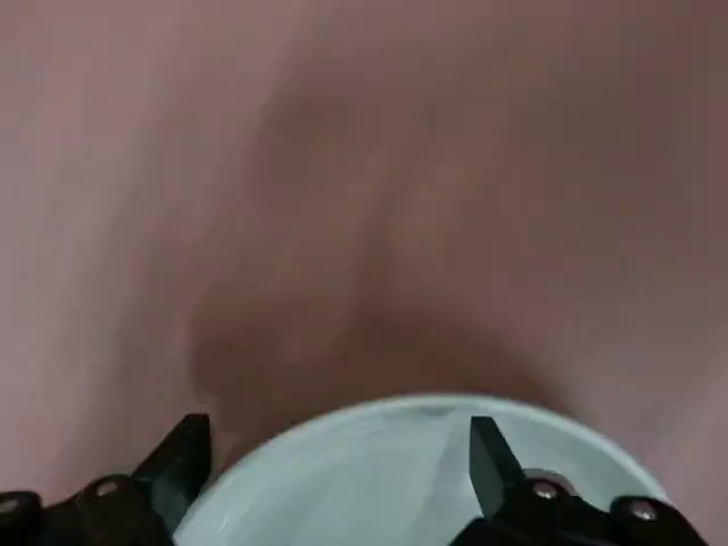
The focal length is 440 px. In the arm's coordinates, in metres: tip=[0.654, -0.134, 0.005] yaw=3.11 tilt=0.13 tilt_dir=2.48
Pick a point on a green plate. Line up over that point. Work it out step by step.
Green plate: at (387, 488)
Where the gripper would land: (342, 422)
Offset right in the image ~ 0.015 m
Offset up in the image ~ -0.025 m
Image right, in the arm's axes = (cos(yaw), sin(yaw)) = (cos(3.11), sin(3.11)) = (-1.000, 0.032)
Image up, in the arm's axes = (-sin(yaw), cos(yaw)) = (-0.032, -1.000)
Move = offset right * image right + offset up * image up = 0.015 * (-1.000, 0.032) + (-0.025) * (-0.032, -1.000) = (-0.014, 0.025) m
Target = tip + move = (0.654, -0.134) + (-0.014, 0.025) = (0.640, -0.109) m
Length of the move = sqrt((-0.014)**2 + 0.025**2) = 0.029 m
Lined up before moving (within 0.02 m)? 0.029 >= 0.02, so no
